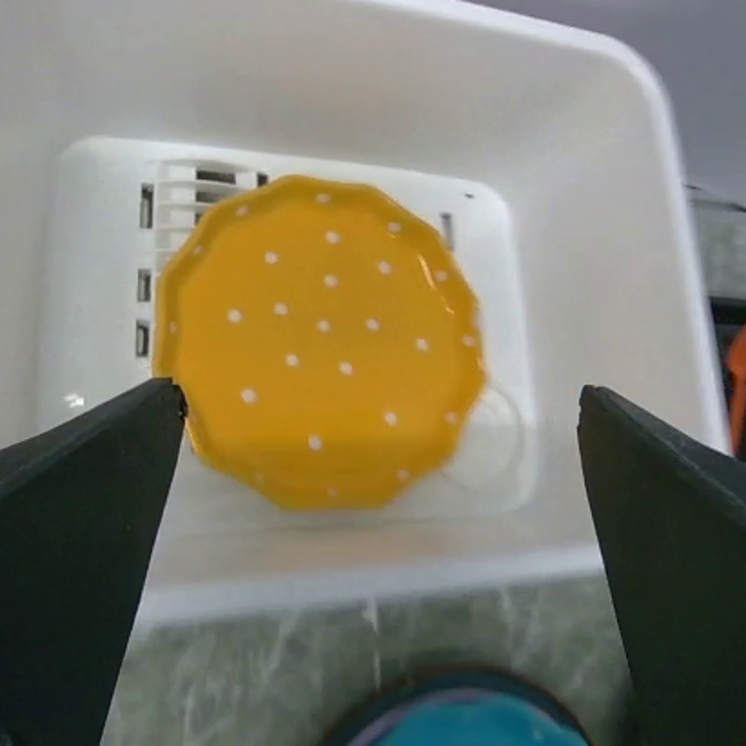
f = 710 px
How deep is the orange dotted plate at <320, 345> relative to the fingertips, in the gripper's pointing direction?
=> About 16.9 cm, forward only.
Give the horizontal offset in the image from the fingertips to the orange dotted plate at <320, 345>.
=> That's 4.7 cm to the left.
